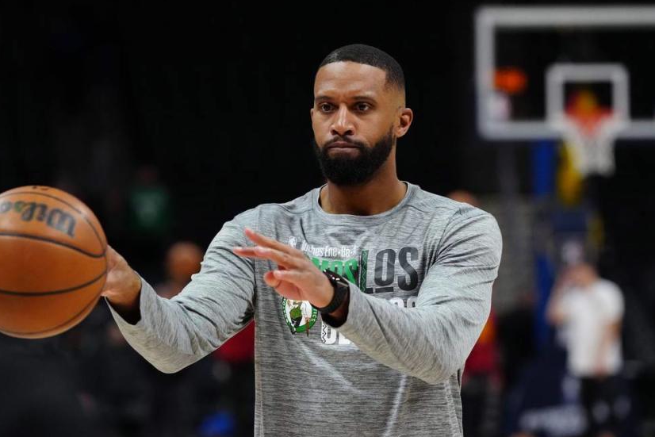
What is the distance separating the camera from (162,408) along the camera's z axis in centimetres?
2069

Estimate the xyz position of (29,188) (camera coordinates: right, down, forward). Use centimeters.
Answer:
(-70, -7, 504)

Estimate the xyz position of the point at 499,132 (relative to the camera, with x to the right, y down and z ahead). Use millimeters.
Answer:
(1699, -855, 21231)

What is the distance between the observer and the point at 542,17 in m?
21.0

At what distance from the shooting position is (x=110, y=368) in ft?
66.9

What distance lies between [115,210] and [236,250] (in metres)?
23.1

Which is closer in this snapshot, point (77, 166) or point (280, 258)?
point (280, 258)

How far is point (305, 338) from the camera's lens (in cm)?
559

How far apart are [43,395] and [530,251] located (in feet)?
88.0

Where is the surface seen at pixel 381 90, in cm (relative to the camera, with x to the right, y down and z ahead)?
(15, -34, 575)

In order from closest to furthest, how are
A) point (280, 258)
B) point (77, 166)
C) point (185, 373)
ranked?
point (280, 258)
point (185, 373)
point (77, 166)

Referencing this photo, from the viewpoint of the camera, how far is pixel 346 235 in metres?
5.83

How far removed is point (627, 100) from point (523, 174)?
23.7 ft

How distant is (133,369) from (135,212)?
7331 millimetres

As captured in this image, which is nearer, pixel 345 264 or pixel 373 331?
pixel 373 331

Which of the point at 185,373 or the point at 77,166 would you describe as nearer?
the point at 185,373

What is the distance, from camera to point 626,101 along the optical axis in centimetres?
2299

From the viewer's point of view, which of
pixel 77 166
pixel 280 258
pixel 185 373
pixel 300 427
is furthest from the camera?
pixel 77 166

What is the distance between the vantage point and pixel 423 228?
578 centimetres

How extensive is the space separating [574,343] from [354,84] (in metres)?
14.8

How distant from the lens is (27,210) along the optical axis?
191 inches

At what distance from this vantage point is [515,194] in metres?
29.4

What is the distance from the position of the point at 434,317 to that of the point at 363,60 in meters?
1.04
